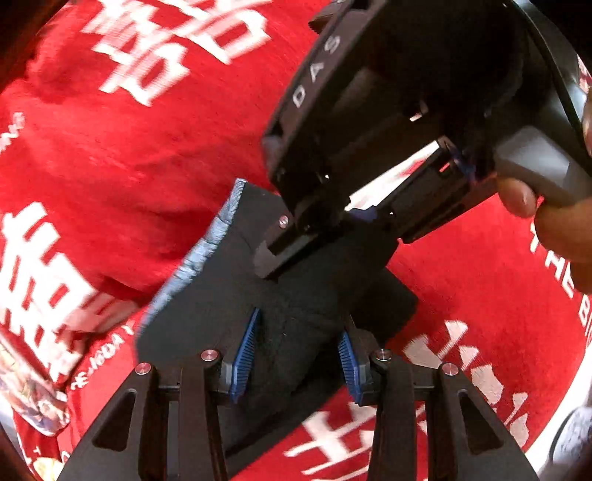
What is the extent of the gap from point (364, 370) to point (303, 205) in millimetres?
58

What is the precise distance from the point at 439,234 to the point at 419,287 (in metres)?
0.071

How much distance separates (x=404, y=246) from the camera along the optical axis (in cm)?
23.1

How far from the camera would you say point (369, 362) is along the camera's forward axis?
0.069 metres

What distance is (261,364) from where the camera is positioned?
0.371 ft

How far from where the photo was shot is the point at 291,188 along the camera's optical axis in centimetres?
6.6

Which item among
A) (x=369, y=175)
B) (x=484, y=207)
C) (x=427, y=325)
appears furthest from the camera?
(x=484, y=207)

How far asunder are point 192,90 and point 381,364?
0.313 meters

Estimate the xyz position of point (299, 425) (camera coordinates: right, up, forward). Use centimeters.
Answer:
(0.1, -15.5, 16.1)

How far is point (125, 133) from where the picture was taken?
0.647 feet

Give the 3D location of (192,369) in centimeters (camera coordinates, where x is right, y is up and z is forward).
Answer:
(-3.6, -4.0, 6.4)

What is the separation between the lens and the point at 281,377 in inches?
4.38

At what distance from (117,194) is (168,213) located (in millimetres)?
80

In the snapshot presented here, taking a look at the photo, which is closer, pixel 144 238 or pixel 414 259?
pixel 414 259

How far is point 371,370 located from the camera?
69mm

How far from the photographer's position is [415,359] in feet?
0.554

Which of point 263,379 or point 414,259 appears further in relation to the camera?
point 414,259

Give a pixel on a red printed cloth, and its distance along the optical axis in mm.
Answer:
(129,147), 208 mm
